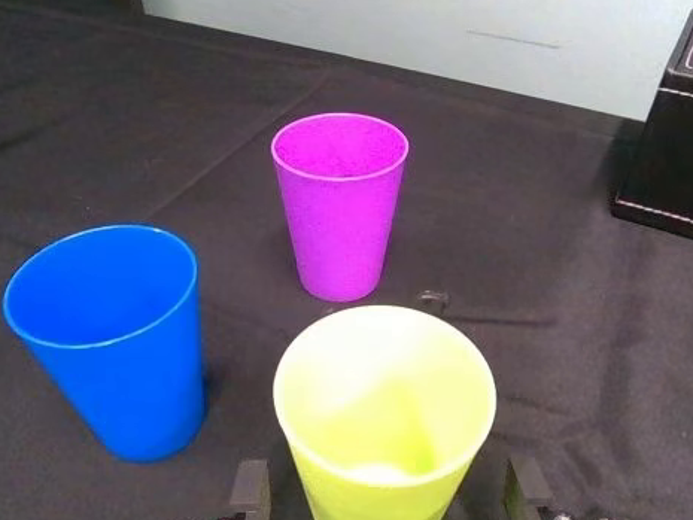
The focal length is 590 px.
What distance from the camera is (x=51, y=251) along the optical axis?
0.705ft

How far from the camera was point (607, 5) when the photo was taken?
2.218 ft

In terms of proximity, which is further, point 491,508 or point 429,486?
point 491,508

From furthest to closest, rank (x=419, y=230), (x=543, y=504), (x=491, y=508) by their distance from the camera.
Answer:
1. (x=419, y=230)
2. (x=491, y=508)
3. (x=543, y=504)

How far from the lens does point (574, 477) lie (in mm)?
233

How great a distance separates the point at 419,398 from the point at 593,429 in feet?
0.318

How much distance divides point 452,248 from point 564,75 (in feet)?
1.641

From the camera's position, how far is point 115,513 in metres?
0.221

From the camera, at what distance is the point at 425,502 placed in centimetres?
16.6

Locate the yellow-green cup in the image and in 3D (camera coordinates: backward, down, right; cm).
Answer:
[385,435], at (-22.2, 6.7, 1.5)

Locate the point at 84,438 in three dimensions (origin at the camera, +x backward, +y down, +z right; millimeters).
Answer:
(-246, 76, -112)

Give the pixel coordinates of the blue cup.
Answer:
[112, 338]

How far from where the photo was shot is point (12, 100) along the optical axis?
49.9 centimetres

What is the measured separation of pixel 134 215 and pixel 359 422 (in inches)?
8.93

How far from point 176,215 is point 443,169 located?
0.185 metres

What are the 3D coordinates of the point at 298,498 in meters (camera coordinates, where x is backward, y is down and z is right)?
(-0.226, 0.094, -0.019)

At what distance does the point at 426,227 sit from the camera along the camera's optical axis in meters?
0.365

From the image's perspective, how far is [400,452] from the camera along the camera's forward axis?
0.224m

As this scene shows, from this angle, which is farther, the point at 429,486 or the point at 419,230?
the point at 419,230

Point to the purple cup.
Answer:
[340, 206]
